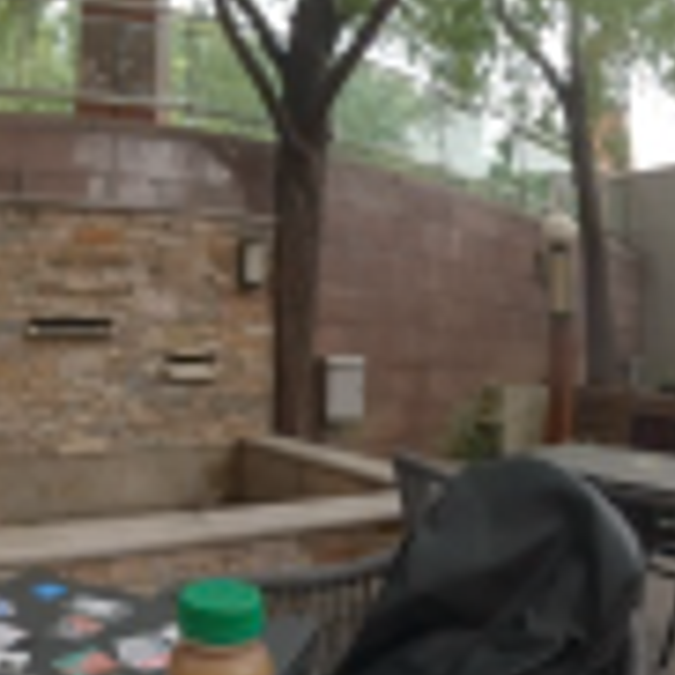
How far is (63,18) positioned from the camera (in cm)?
351.8

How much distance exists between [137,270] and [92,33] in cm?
163.8

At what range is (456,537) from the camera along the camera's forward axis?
67.7 cm

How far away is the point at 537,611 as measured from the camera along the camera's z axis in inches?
22.82

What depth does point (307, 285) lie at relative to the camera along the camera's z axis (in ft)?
14.36

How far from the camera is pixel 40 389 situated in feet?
11.16

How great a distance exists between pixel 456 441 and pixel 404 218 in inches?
71.16

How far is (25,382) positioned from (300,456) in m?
1.60

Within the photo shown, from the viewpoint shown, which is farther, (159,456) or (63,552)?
(159,456)

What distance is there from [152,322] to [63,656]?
354.8cm

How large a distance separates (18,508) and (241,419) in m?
1.53

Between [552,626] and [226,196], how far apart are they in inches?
154.86

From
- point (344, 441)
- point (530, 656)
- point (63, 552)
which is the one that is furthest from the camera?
point (344, 441)

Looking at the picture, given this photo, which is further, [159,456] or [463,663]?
[159,456]

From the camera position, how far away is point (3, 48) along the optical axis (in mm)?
3290

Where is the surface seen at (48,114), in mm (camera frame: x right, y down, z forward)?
(-1619, -1430, 3491)

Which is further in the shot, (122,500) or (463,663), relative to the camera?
(122,500)

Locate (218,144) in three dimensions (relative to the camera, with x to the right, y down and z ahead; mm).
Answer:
(-722, -1315, 4184)

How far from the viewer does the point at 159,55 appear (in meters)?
3.94

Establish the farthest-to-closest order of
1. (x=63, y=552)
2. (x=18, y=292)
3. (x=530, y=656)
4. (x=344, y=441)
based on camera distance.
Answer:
1. (x=344, y=441)
2. (x=18, y=292)
3. (x=63, y=552)
4. (x=530, y=656)

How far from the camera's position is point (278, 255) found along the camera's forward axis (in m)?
4.35

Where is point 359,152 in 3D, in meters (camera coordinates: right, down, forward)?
(0.214, -1.383, 4.700)

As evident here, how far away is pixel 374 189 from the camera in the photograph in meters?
4.79
